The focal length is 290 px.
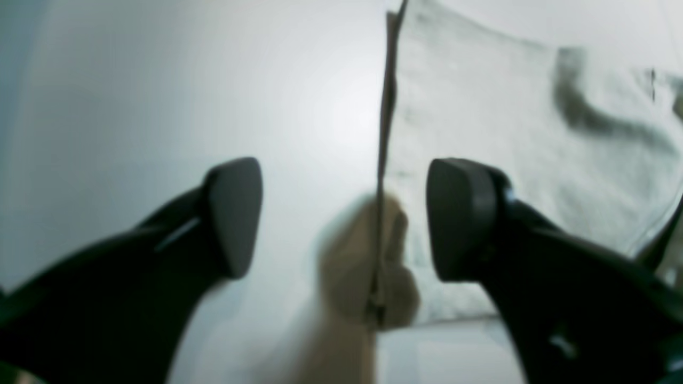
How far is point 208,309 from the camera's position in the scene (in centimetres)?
10.2

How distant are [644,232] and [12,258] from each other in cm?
29.9

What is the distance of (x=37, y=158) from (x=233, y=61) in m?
0.072

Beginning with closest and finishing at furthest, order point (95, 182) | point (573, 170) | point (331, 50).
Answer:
point (95, 182) → point (331, 50) → point (573, 170)

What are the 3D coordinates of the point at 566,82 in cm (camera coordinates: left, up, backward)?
(-12.8, 6.6, -16.8)

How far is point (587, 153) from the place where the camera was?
168 mm

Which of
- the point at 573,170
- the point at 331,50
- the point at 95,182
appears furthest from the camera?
the point at 573,170

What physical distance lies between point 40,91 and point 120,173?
0.036m

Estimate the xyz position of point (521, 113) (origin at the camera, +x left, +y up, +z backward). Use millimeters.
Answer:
(-94, 44, -156)

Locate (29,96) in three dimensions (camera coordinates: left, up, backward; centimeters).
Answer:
(10.3, 3.2, -9.2)

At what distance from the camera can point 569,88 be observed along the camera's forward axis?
0.168 metres

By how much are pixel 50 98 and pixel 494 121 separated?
0.600 feet

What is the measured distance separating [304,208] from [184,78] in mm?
65

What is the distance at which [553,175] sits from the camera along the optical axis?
158 millimetres

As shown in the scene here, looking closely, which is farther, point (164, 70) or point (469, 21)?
point (469, 21)

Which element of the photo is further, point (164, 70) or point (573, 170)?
point (573, 170)

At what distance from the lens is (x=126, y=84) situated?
0.100 metres

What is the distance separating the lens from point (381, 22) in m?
0.134

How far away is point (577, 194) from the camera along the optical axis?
161 millimetres

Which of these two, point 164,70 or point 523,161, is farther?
point 523,161

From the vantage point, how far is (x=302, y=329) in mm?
111

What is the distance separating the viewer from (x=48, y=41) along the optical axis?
0.309 feet

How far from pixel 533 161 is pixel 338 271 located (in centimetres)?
12.1
